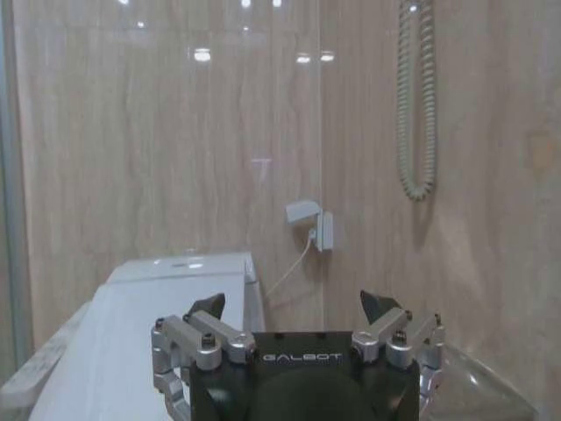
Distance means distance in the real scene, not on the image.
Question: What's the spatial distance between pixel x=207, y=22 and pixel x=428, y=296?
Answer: 1.002 m

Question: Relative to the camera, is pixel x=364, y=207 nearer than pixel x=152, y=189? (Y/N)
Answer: Y

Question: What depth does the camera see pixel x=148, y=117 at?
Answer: 1.031 m

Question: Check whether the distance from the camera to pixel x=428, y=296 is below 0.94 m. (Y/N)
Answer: Y

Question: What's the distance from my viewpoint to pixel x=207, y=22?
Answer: 1.050 m

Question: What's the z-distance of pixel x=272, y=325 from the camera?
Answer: 1.066 m

